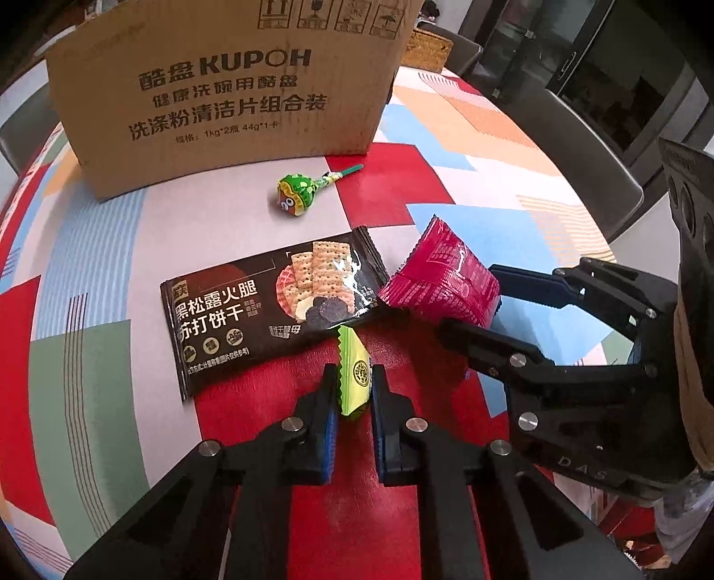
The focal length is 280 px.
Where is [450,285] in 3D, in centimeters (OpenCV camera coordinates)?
(4.4, -0.8, 11.9)

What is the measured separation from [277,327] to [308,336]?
0.014 metres

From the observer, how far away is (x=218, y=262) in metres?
0.141

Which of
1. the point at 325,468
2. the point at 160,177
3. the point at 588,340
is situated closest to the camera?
the point at 325,468

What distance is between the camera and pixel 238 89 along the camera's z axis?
11.6 centimetres

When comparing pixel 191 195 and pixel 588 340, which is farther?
pixel 588 340

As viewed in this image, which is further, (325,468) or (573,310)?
(573,310)

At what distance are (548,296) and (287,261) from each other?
143mm

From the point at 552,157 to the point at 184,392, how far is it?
682 mm

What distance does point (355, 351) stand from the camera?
10.0cm

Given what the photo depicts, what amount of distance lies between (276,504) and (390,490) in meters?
0.085

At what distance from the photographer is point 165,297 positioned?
118 millimetres

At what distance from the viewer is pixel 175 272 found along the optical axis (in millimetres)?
133

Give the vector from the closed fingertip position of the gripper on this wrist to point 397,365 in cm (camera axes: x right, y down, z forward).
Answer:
(2.3, -0.3, 0.7)

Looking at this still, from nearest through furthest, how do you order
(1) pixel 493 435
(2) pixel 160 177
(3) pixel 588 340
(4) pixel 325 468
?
(4) pixel 325 468
(1) pixel 493 435
(2) pixel 160 177
(3) pixel 588 340

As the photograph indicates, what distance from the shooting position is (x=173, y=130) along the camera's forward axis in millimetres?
121

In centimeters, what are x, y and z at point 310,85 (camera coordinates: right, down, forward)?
(-2.7, -13.6, 13.0)

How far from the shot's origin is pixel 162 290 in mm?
119

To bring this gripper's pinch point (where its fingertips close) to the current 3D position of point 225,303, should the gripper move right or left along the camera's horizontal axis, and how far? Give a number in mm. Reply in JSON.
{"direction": "left", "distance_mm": 59}

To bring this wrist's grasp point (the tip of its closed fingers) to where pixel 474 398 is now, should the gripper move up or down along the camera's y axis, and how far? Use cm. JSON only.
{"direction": "down", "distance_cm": 1.9}

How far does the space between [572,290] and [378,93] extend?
0.569 feet

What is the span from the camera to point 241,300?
0.120 meters

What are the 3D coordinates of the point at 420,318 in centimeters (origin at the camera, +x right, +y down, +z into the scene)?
(3.7, 0.8, 15.1)

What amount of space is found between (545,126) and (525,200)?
1.281 feet

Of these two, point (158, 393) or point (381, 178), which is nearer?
point (158, 393)

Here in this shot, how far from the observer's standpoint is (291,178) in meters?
0.149

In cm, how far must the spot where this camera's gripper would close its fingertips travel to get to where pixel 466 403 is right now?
6.6
